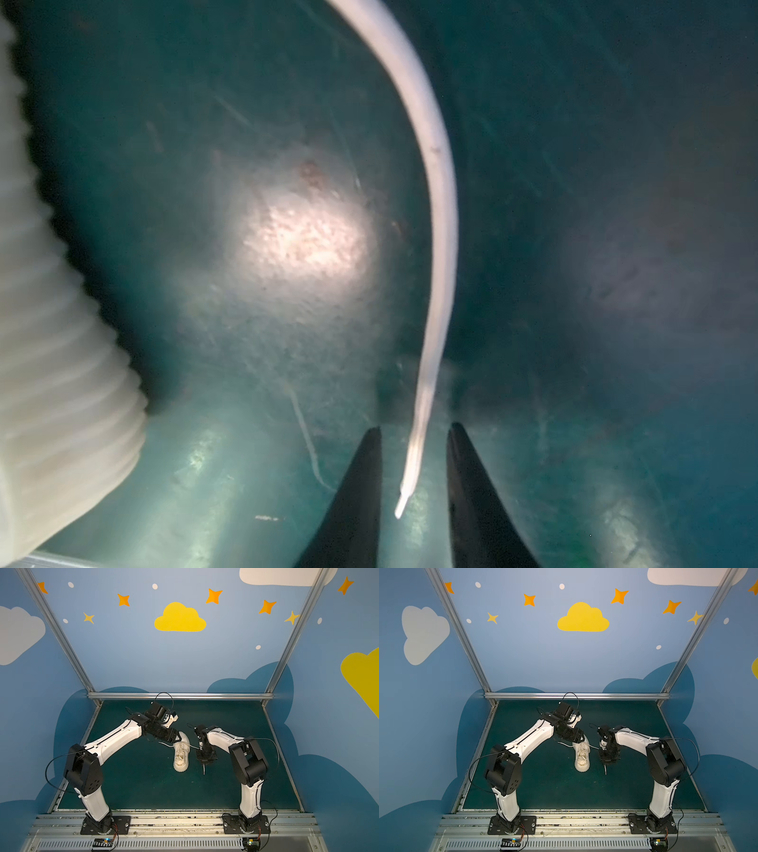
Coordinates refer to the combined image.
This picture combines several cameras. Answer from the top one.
Q: Which way and how far, horizontally and vertically, to line the fingers up with the ribbed sole at <40, 345>? (in cm) Roughly is fine.
A: 8 cm left, 4 cm up
Q: Depth reading at the ribbed sole at <40, 345>? (in cm) Roughly is fine.
A: around 7 cm
